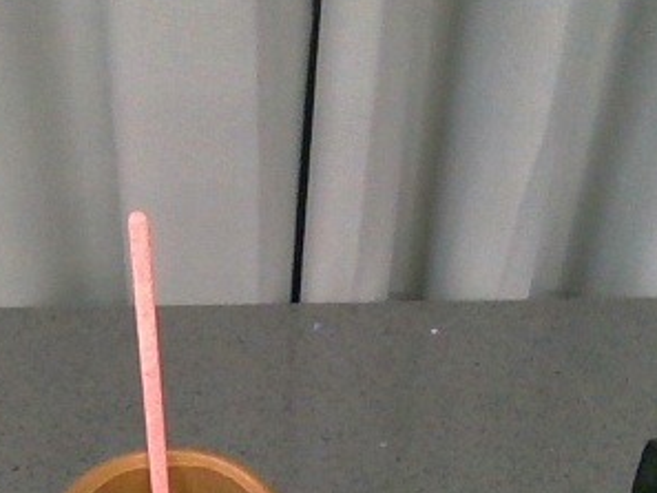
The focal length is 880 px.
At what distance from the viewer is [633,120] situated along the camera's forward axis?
0.656 metres

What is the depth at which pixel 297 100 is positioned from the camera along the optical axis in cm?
59.2

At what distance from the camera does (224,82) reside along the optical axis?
564mm

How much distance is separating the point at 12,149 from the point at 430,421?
1.073ft

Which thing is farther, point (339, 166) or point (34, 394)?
point (339, 166)

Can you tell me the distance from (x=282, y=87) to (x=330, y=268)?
14.3 centimetres

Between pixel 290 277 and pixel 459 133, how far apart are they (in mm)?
157

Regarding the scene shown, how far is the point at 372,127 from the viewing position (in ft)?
1.948

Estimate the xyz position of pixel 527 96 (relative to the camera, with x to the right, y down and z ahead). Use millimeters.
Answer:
(126, -97, 600)

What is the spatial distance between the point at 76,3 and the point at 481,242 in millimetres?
328

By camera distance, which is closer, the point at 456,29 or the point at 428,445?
the point at 428,445

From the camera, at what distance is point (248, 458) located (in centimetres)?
50.6

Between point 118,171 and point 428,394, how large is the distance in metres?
0.253

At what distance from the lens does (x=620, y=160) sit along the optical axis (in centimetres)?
67.1

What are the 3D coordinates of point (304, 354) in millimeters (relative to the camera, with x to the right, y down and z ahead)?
(-18, 73, 600)

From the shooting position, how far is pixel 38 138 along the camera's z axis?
585 millimetres

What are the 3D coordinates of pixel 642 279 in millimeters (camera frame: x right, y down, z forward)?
(231, 25, 704)

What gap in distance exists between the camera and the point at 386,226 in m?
0.649

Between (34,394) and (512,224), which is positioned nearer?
(34,394)

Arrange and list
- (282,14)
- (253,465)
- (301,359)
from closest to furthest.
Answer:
(253,465), (282,14), (301,359)

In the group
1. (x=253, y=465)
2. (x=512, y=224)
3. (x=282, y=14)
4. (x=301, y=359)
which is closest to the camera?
(x=253, y=465)

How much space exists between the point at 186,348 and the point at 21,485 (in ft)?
0.528

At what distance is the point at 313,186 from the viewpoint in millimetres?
624
